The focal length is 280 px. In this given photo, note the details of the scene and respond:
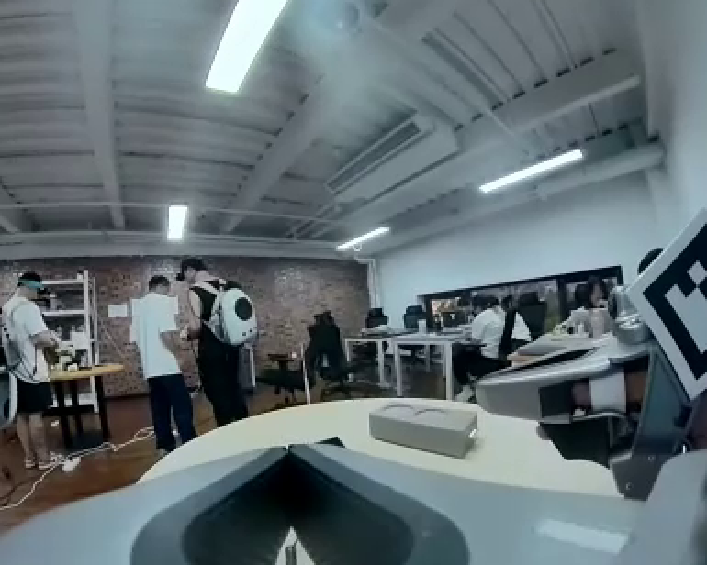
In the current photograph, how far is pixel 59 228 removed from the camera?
276.3 centimetres

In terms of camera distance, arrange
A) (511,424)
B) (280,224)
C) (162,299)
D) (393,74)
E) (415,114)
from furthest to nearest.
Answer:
(280,224) → (415,114) → (393,74) → (162,299) → (511,424)

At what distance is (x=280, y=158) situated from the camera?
2685mm

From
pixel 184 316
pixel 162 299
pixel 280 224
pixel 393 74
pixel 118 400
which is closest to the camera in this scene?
pixel 162 299

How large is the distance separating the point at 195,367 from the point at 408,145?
4358 millimetres

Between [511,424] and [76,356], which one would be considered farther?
[76,356]

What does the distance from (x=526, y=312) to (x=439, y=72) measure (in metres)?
3.028

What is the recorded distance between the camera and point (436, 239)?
535.5cm

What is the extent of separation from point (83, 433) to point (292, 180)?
12.899ft

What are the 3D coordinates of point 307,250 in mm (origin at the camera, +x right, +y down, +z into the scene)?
(-921, -671, 5619)

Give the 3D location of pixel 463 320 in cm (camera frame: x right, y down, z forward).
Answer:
(146.2, 47.5, 366.2)

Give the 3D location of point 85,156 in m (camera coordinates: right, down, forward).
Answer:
(-2.639, -1.417, 1.891)

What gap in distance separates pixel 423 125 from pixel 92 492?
3901 millimetres

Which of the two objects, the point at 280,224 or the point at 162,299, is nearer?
the point at 162,299

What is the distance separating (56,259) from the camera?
8.807 feet

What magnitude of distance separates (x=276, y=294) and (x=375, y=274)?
7.507ft

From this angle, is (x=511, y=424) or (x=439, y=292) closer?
(x=511, y=424)

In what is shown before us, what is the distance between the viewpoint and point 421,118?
2.477 metres

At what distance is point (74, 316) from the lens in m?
2.556

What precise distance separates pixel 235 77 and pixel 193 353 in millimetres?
4087

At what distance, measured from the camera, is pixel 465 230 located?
494.1cm

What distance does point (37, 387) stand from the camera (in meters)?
1.076

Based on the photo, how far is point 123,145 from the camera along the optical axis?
2.013m
